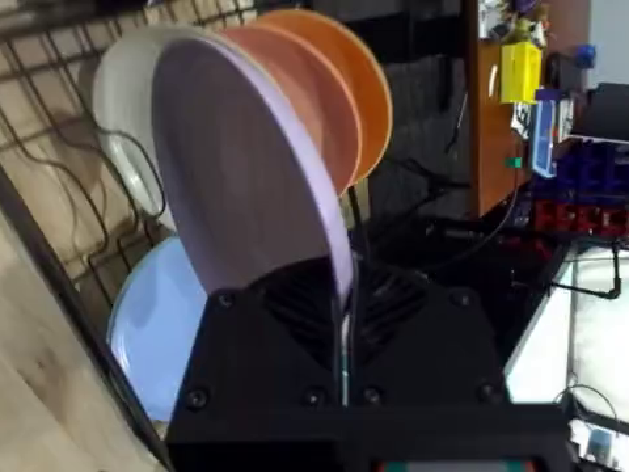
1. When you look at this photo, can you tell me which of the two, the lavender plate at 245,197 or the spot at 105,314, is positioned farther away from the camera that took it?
spot at 105,314
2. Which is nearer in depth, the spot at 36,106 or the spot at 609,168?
spot at 36,106
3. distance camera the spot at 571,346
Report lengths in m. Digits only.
2.54
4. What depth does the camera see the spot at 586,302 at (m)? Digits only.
2.43
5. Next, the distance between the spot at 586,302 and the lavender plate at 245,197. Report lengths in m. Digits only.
2.66
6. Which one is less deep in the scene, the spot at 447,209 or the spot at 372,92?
spot at 372,92
